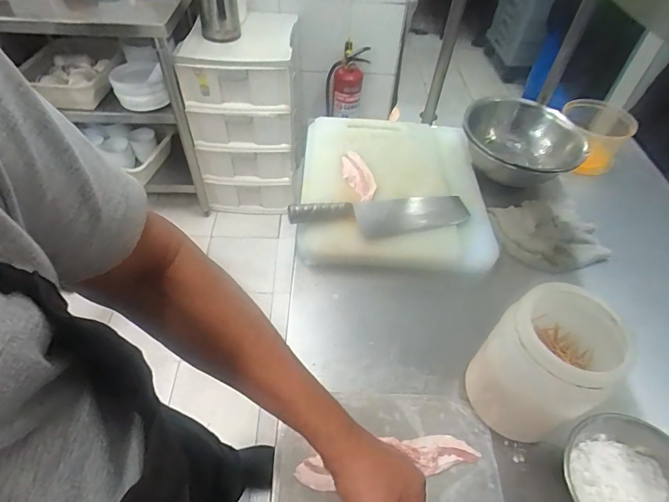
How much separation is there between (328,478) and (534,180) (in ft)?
2.188

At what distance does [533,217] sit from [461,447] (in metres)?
0.442

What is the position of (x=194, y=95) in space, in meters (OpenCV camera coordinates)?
(-0.512, -0.570, 1.496)

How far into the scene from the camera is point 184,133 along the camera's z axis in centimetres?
159.0

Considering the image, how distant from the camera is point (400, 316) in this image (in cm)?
62.7

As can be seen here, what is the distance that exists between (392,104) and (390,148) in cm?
122.7

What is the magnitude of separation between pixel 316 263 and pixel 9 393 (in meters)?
0.507

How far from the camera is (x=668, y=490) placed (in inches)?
17.89

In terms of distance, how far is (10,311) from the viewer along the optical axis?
0.189 metres

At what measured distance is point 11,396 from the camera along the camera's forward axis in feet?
0.596

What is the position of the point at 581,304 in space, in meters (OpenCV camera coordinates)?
(0.272, 0.059, 0.449)

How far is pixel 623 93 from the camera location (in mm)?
1615

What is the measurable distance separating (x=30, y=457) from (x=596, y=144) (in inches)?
38.96

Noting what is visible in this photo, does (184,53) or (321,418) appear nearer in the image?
(321,418)

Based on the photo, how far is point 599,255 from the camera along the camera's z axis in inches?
27.58

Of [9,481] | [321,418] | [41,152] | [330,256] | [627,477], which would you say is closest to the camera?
[9,481]

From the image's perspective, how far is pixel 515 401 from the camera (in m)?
0.456

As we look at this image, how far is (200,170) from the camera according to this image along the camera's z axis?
1732 millimetres

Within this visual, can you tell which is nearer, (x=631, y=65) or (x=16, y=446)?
(x=16, y=446)

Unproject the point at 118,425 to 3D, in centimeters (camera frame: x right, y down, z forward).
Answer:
(-13.3, 10.8, 25.1)

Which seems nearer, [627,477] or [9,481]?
[9,481]

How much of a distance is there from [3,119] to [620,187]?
0.910 metres

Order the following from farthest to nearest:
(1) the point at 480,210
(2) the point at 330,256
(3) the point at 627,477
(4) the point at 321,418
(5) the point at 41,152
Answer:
(1) the point at 480,210
(2) the point at 330,256
(3) the point at 627,477
(4) the point at 321,418
(5) the point at 41,152
